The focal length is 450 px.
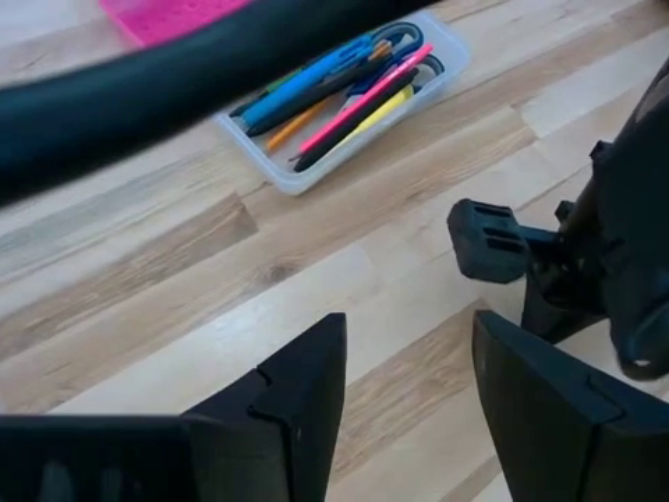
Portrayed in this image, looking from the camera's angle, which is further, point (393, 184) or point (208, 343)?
point (393, 184)

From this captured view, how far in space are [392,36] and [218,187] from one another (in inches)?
8.53

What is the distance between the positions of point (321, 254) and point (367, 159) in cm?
9.5

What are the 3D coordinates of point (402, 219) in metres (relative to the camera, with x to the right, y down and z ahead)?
(0.054, -0.025, 0.358)

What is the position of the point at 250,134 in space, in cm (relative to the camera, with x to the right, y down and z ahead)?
(-6.7, -9.4, 37.2)

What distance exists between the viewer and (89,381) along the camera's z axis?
298mm

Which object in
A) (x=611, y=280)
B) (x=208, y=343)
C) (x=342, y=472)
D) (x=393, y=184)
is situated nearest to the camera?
(x=611, y=280)

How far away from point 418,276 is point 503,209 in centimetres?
9.4

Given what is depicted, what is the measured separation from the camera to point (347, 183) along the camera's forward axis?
36.8cm

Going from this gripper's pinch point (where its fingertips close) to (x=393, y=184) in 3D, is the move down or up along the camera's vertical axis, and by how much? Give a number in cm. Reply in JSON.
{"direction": "up", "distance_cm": 7.5}

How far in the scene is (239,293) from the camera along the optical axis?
32.6cm

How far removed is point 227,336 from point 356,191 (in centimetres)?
14.9

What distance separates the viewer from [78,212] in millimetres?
346

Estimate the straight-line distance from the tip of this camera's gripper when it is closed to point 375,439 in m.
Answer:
0.209

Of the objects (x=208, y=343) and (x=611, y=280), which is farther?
(x=208, y=343)

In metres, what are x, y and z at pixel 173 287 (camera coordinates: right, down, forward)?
(-0.112, 0.026, 0.326)

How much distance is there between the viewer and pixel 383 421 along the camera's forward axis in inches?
11.61

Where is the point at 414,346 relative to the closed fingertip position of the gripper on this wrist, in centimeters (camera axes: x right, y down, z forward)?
(3.8, 4.8, 20.8)

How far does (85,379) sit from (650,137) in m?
0.330

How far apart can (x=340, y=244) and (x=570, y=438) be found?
0.944ft

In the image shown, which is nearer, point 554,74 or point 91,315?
point 91,315

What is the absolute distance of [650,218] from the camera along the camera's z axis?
6.25 inches

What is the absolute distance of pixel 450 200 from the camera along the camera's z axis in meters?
0.368

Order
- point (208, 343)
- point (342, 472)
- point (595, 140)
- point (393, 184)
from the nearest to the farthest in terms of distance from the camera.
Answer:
point (342, 472), point (208, 343), point (393, 184), point (595, 140)

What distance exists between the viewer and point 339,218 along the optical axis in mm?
355

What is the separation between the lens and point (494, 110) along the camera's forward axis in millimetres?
409

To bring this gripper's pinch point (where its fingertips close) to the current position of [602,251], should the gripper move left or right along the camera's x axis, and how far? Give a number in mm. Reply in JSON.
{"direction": "right", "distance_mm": 124}
